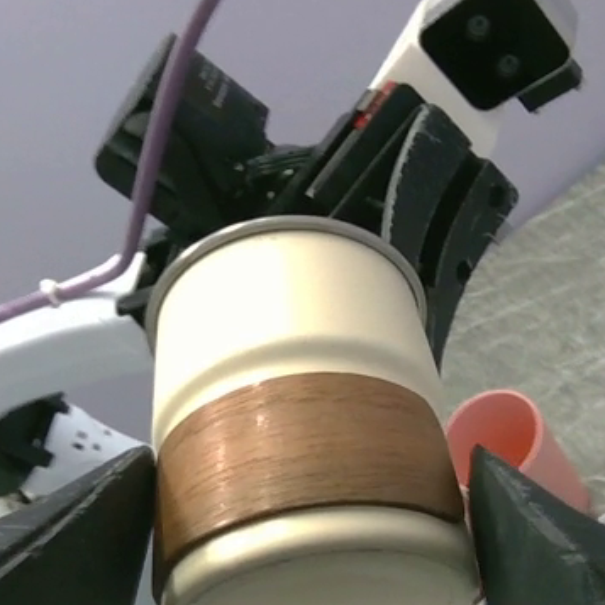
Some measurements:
Question: In the approach direction, what's the distance between the fingertips and the pink faceted mug seen at (502, 422)?
Answer: 24.0 cm

Question: Is the pink faceted mug seen at (502, 422) left or right of the robot hand?
Answer: right

